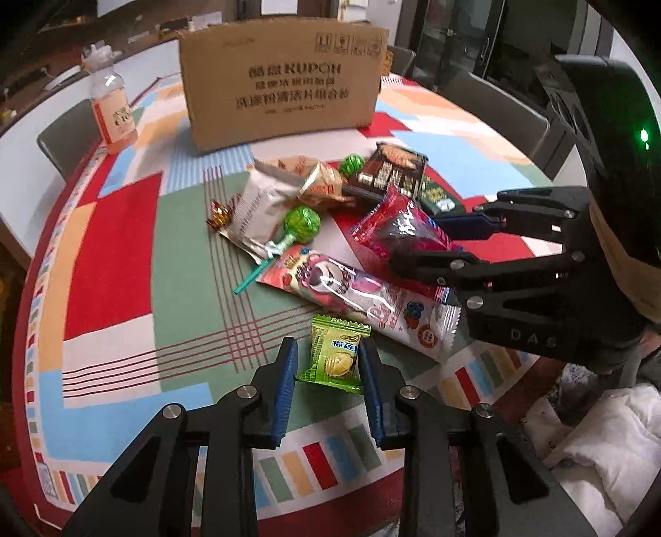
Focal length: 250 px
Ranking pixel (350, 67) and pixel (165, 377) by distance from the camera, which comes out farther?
Pixel (350, 67) lies farther out.
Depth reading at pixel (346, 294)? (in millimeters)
Around 145 mm.
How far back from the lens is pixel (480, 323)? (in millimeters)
About 81 mm.
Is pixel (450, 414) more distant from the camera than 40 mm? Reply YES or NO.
YES
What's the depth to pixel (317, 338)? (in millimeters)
Looks like 119 mm.
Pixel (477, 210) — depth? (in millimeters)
Its depth is about 139 mm.
